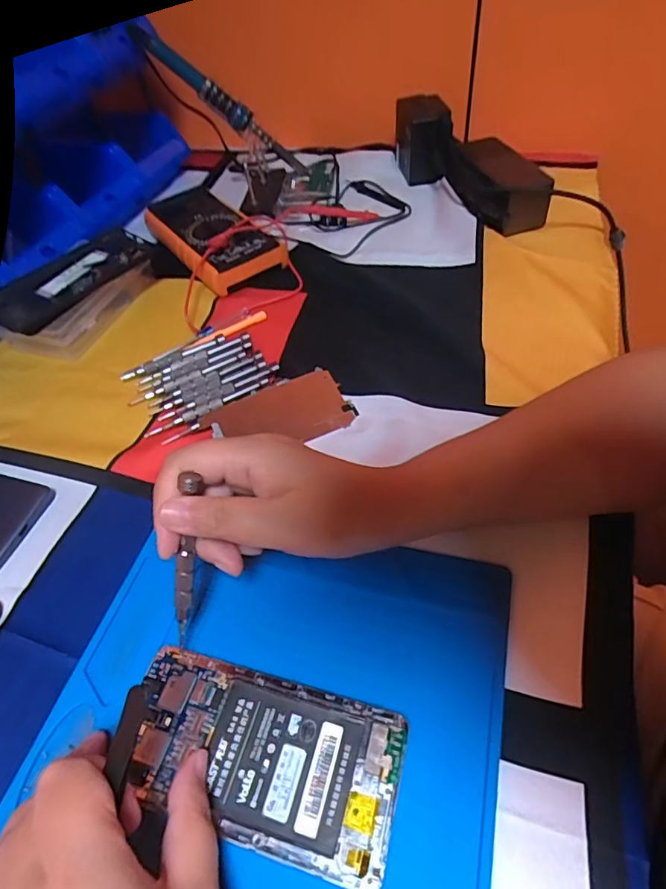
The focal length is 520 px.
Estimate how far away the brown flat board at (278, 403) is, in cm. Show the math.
Edge pixels: (200, 428), (336, 383)
Physical span across the view ≈ 11.0 cm
Span in pixels = √((336 − 200)² + (428 − 383)²) = 143 px
Depth = focal length × physical span / span in pixels = 520 × 11.0 / 143 = 40.0 cm
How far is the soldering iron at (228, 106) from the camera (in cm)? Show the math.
Edge pixels: (132, 20), (302, 175)
Physical span across the view ≈ 26.3 cm
Span in pixels = √((302 − 132)² + (175 − 20)²) = 230 px
Depth = focal length × physical span / span in pixels = 520 × 26.3 / 230 = 59.5 cm
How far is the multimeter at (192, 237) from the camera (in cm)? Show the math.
Edge pixels: (145, 212), (285, 263)
Physical span across the view ≈ 16.1 cm
Span in pixels = √((285 − 145)² + (263 − 212)²) = 149 px
Depth = focal length × physical span / span in pixels = 520 × 16.1 / 149 = 56.2 cm
